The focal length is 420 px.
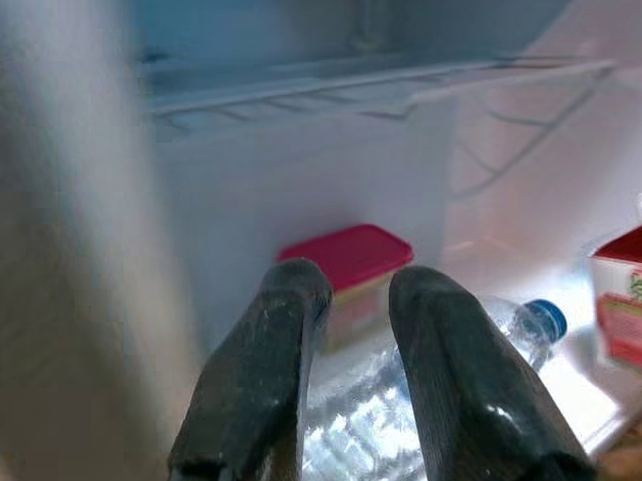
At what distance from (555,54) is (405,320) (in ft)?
1.147

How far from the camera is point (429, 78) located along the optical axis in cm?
34.1

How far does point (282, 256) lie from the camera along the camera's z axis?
30.9 cm

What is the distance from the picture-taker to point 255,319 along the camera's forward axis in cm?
7.0

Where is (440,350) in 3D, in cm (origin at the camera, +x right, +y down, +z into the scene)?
(1.9, 1.7, 6.6)

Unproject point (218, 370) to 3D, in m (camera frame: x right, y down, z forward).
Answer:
(-0.015, 0.019, 0.061)

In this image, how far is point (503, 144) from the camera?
39.8 cm

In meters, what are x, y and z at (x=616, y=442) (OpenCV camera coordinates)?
(0.183, 0.126, 0.255)

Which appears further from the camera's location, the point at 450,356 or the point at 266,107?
the point at 266,107

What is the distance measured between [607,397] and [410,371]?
0.245m

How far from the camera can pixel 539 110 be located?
363 mm

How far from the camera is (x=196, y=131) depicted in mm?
247

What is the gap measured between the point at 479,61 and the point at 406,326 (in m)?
0.366

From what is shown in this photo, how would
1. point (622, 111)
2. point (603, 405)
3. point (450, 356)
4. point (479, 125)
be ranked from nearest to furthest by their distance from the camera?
point (450, 356) → point (603, 405) → point (622, 111) → point (479, 125)

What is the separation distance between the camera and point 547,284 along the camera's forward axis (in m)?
0.363

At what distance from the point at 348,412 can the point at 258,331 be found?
15.2 centimetres

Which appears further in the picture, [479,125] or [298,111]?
[479,125]

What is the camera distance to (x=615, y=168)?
0.326m

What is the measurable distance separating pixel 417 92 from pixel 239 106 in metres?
0.156

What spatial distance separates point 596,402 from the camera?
255mm

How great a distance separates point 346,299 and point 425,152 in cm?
16.3

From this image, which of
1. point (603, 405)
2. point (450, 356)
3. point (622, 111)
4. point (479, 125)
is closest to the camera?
point (450, 356)

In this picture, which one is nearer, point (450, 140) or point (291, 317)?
point (291, 317)
